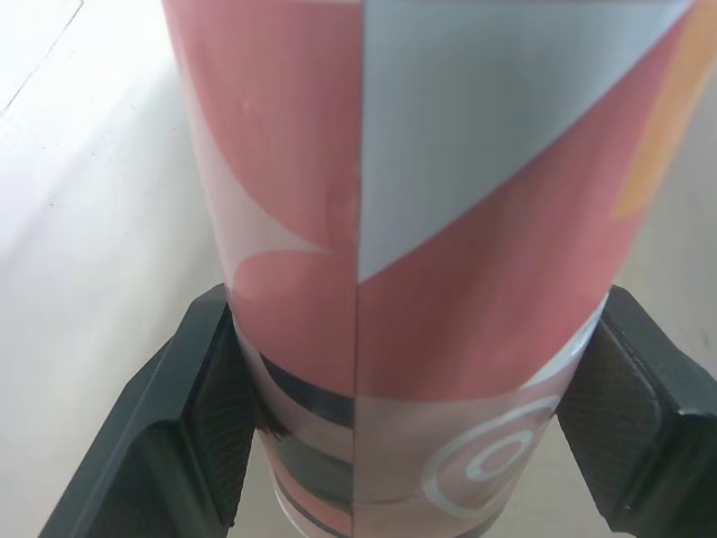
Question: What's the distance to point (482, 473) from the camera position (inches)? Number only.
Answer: 2.6

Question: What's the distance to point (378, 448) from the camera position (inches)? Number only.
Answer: 2.3

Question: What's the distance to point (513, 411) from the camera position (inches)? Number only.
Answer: 2.4

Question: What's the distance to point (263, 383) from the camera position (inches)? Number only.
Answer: 2.6

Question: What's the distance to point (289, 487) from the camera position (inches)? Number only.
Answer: 2.9

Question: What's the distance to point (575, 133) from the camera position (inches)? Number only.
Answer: 2.0

